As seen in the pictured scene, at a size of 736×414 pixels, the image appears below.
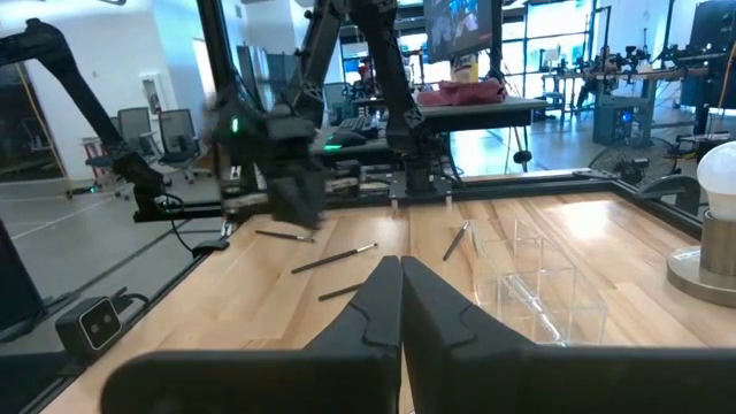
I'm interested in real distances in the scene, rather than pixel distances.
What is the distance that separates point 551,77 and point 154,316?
4.63 meters

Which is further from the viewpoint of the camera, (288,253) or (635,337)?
(288,253)

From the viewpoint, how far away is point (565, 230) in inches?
22.32

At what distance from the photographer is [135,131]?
14.210 feet

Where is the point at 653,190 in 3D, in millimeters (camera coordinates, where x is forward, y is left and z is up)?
(608, -476, 31)

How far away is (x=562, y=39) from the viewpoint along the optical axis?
402.0 centimetres

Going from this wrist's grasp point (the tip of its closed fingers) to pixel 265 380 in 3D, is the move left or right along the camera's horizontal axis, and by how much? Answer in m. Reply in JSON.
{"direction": "left", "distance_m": 0.020}

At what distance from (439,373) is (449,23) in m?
1.35

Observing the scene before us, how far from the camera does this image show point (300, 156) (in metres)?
0.48

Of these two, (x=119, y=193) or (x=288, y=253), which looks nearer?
(x=288, y=253)

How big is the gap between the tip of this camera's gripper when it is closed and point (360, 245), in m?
0.49

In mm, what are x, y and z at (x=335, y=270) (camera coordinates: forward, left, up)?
(524, 42, -87)

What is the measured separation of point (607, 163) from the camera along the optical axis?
2690 mm

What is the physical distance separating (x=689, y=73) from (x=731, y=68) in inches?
11.62

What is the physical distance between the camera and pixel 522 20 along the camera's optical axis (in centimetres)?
393.9

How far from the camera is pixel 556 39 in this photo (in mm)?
4013

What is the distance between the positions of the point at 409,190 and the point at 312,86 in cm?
31.5

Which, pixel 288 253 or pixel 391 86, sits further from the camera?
pixel 391 86

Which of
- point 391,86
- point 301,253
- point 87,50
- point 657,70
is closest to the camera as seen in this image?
point 301,253

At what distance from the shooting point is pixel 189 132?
15.554 ft

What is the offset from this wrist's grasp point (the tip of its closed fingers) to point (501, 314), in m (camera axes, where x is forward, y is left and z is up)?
(0.286, -0.135, -0.094)

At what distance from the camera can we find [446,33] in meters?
1.25

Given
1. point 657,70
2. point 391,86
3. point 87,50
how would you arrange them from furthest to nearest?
point 87,50, point 657,70, point 391,86

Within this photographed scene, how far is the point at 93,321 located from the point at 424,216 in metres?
0.51

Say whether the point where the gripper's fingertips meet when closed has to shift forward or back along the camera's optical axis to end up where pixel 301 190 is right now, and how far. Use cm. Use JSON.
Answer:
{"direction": "forward", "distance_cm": 34.9}

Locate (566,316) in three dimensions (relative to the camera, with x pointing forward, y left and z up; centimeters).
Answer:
(38.1, -20.8, -11.1)

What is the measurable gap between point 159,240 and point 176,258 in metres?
0.45
